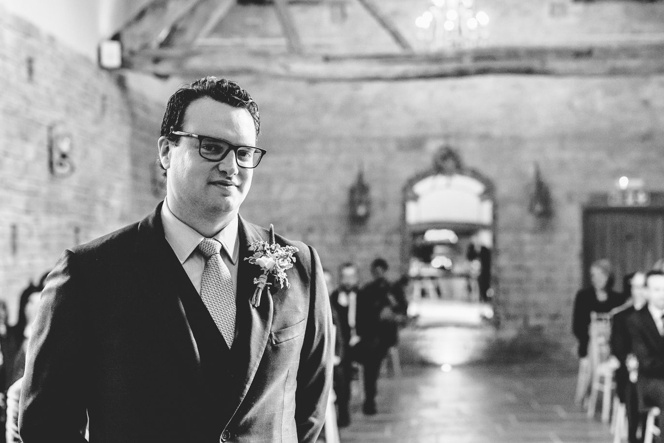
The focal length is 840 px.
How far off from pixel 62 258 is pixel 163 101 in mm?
9299

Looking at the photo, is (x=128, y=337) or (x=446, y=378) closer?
(x=128, y=337)

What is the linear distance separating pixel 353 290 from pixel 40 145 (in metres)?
2.98

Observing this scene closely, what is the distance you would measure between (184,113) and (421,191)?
12.6 metres

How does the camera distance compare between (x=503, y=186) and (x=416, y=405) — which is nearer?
(x=416, y=405)

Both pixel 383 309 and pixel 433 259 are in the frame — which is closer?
pixel 383 309

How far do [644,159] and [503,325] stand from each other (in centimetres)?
287

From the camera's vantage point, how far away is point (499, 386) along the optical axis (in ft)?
28.6

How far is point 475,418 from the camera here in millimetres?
6938

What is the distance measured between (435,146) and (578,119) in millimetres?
1919

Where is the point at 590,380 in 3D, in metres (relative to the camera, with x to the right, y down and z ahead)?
(2.46, 1.51, 7.82)

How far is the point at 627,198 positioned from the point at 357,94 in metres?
3.83

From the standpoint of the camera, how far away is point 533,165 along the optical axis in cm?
1094

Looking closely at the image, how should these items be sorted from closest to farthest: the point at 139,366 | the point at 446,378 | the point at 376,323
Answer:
the point at 139,366, the point at 376,323, the point at 446,378

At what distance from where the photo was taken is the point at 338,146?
36.9 feet

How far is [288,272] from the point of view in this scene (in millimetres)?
1662

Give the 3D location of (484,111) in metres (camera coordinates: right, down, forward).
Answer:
(2.03, -1.47, 11.09)

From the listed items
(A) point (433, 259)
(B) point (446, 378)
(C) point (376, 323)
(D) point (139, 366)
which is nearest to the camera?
(D) point (139, 366)

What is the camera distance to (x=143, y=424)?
57.7 inches

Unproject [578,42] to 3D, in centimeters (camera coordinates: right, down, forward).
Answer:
(323, -235, 1086)

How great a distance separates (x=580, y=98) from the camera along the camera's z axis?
430 inches

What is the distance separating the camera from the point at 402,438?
6209mm

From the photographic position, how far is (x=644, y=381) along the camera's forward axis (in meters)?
5.14
